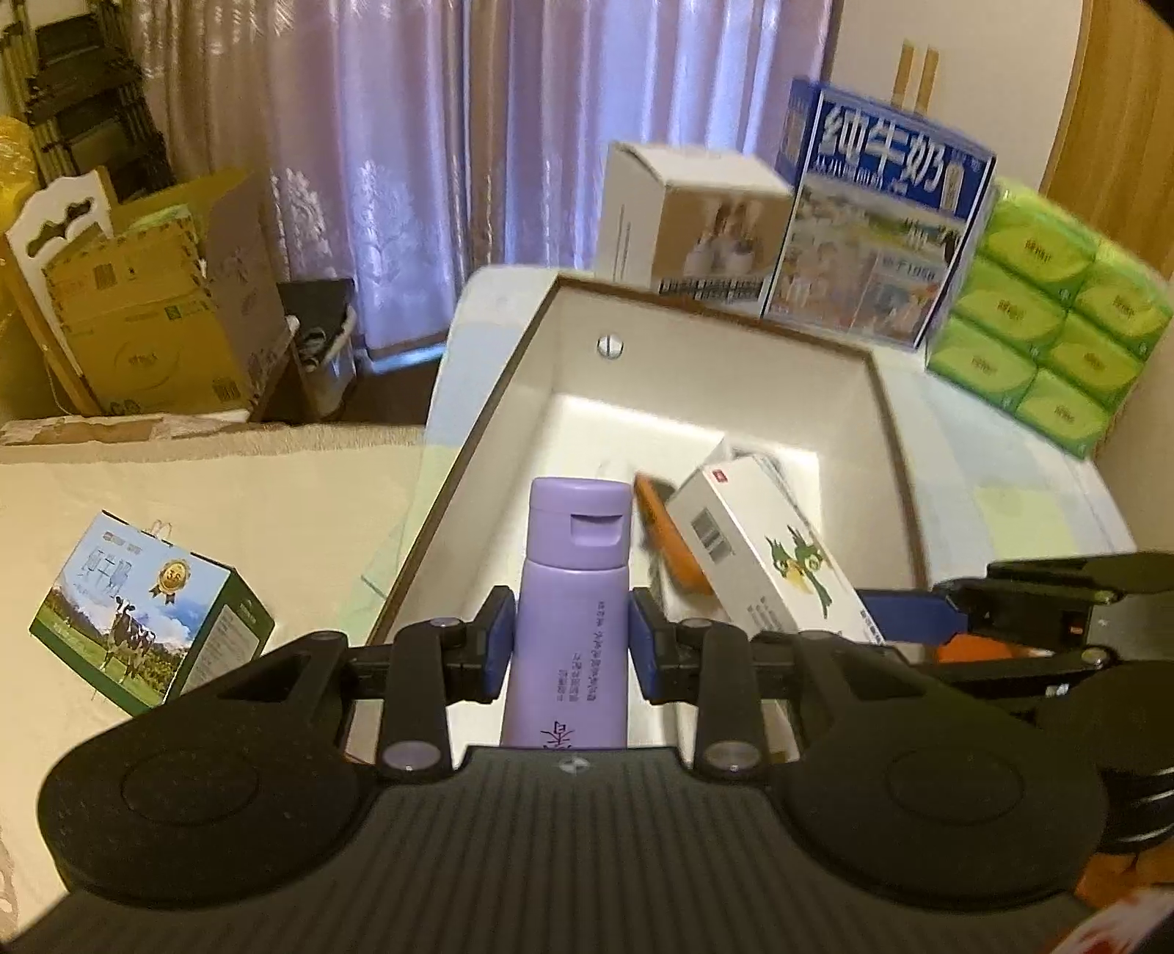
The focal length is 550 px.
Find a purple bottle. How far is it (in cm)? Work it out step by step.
Location: (569, 671)
Opposite edges: (517, 611), (627, 615)
Span in the image = √((627 - 517)² + (615 - 611)²) = 110 px
Physical span ≈ 2.8 cm
Distance = focal length × physical span / span in the image = 550 × 2.8 / 110 = 14.0 cm
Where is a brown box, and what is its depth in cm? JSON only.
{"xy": [169, 310], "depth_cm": 71.7}
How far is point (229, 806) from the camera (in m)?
0.044
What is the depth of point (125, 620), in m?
0.429
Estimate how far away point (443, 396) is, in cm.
46.6
